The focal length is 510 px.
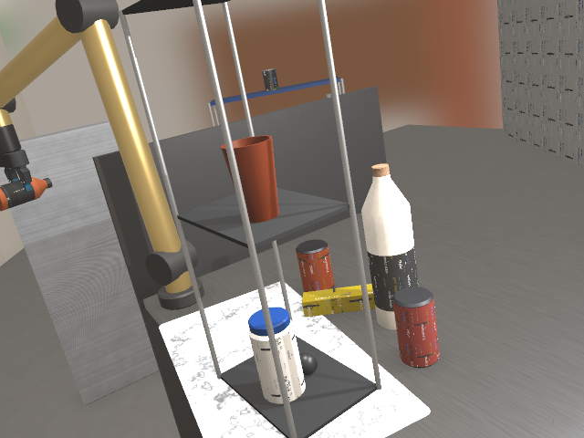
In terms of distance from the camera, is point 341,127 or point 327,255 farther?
point 327,255

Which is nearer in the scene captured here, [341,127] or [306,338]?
[341,127]

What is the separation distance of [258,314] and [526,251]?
0.699 metres

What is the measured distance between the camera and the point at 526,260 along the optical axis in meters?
1.122

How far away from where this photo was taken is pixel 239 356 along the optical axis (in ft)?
3.187

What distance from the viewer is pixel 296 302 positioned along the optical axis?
1.133 m

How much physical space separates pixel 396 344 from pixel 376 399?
5.88 inches

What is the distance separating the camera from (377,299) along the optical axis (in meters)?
0.963

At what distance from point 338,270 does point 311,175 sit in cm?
36.4

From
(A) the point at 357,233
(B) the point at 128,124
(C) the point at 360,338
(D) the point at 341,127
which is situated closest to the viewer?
(D) the point at 341,127

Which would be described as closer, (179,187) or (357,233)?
(357,233)

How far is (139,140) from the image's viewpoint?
3.667ft

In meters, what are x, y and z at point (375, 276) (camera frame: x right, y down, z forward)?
(0.156, 0.106, 0.942)

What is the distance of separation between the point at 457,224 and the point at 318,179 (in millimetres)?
419

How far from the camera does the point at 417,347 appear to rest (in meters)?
0.823

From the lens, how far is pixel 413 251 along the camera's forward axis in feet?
3.046

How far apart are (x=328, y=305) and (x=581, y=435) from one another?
509 mm

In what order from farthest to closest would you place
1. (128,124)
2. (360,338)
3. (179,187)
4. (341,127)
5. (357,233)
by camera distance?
(179,187) → (128,124) → (360,338) → (357,233) → (341,127)

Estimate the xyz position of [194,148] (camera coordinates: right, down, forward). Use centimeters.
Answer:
(-24.9, -18.1, 130.0)

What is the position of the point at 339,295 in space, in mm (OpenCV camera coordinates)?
(100, 159, 1051)

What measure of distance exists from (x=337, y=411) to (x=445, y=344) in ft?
0.802

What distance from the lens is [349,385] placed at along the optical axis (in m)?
0.822

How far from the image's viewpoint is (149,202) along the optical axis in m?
1.147
